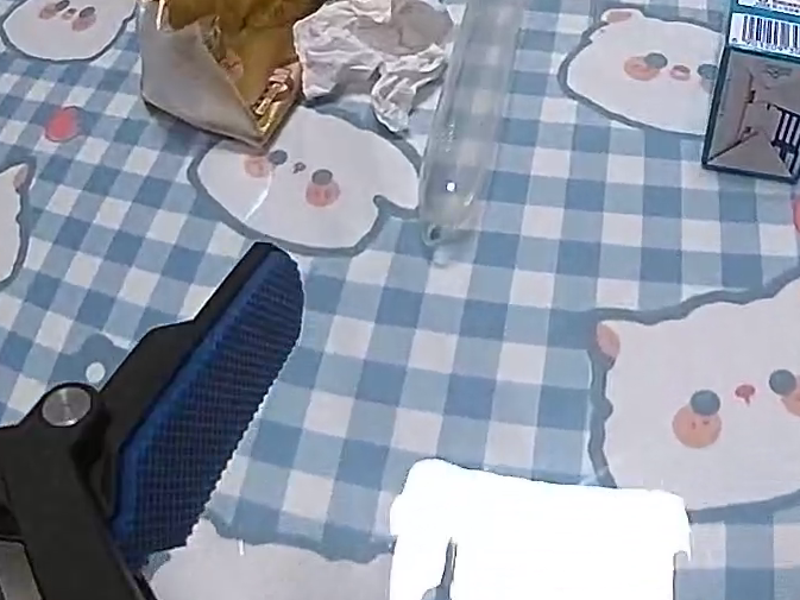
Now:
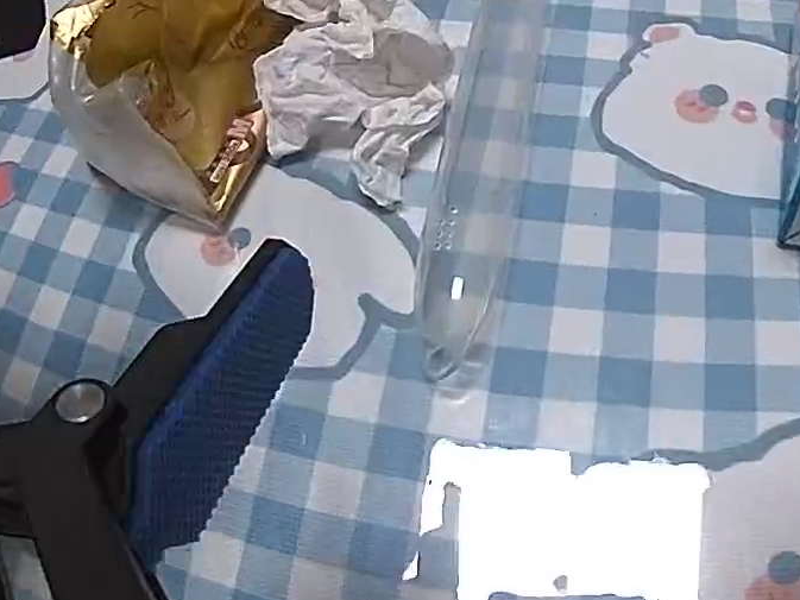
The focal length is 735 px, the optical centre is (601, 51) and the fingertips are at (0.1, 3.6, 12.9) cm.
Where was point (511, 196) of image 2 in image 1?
[494, 128]
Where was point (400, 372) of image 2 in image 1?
[404, 249]
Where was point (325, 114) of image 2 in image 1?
[350, 64]
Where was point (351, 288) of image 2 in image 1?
[367, 192]
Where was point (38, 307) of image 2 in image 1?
[101, 213]
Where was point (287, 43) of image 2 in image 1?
[319, 12]
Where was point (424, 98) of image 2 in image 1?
[429, 53]
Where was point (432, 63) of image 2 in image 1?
[436, 28]
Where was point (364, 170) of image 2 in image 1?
[381, 104]
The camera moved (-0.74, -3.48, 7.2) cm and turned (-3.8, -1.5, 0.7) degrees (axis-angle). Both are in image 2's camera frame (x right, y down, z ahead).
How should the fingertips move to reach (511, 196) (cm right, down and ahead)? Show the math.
Same point in image 1: (494, 128)
Lens distortion: small
Without the rotation = (494, 128) rotated by (3.8, 1.5, -0.7) degrees = (515, 80)
Disparity in y = 80 - 196 = -116 px
Pixels from centre = 80 - 51 = 29 px
Depth = (focal length * move down - pixels from centre * move ahead) / disparity = (735 * (-3.48) - 29 * 7.2) / (-116) = (-2557.8 - 208.8) / (-116) = -2766.6 / (-116) = 23.8 cm
Right of the camera = (x - centre x) * depth / focal length = (511 - 601) * 23.8 / 735 = -2.9 cm
Down from the camera = (y - centre y) * depth / focal length = (196 - 51) * 23.8 / 735 = 4.7 cm
Offset = (right, down, depth) - fingertips = (-2.9, 4.7, 23.8) - (0.1, 3.6, 12.9) = (-3.0, 1.1, 10.9) cm
Between the fingers? no
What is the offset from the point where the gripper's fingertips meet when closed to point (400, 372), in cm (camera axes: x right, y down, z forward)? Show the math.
Same point in image 1: (404, 249)
Lens distortion: too large to triangulate
Depth ~ 18.9 cm
Right of the camera ~ -5.7 cm
Down from the camera ~ 9.1 cm
Offset = (right, down, depth) - fingertips = (-5.7, 9.1, 18.9) - (0.1, 3.6, 12.9) = (-5.8, 5.5, 6.0) cm
Between the fingers? no
